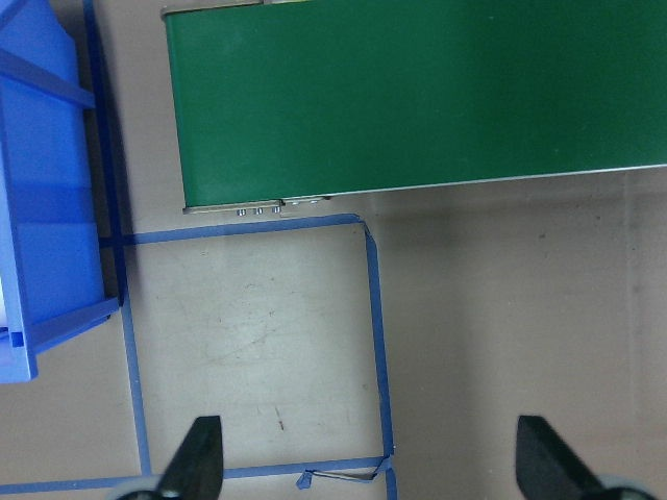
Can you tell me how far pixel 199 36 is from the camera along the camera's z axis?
37.3 centimetres

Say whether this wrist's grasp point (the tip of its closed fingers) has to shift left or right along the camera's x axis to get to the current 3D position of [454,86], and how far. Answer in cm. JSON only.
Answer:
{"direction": "right", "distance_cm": 7.9}

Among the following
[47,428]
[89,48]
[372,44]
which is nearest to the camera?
[372,44]

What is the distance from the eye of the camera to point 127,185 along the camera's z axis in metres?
0.453

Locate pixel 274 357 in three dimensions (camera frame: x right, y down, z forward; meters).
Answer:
(-0.061, 0.105, 0.463)

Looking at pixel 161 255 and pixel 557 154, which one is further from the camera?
pixel 161 255

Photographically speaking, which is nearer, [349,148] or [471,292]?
[349,148]

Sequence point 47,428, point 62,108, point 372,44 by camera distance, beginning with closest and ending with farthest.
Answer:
point 372,44 < point 62,108 < point 47,428

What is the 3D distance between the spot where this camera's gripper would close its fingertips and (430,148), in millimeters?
264

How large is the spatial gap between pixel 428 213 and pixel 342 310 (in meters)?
0.123

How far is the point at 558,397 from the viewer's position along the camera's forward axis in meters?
0.462

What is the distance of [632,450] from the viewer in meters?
0.465

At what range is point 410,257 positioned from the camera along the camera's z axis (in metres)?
0.454

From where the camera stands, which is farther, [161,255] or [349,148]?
[161,255]

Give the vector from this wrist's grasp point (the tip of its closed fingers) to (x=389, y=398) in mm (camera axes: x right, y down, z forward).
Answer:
(37, 86, 304)

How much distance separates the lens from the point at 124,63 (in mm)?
445

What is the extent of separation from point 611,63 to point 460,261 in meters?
0.201

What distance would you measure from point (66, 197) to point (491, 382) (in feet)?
1.372

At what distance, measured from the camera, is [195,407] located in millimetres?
469

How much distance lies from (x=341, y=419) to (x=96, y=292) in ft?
0.851

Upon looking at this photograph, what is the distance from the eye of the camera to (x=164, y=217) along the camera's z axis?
45.5 cm

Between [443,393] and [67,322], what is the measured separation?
1.102ft

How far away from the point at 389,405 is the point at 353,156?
0.797 ft

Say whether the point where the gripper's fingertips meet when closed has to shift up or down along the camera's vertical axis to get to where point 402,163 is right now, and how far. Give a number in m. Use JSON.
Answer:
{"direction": "up", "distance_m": 0.126}

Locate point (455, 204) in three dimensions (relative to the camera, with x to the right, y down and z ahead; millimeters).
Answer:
(110, -41, 449)

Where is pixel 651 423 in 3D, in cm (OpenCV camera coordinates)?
(30.3, 16.8, 46.3)

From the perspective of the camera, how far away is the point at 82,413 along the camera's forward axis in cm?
47.1
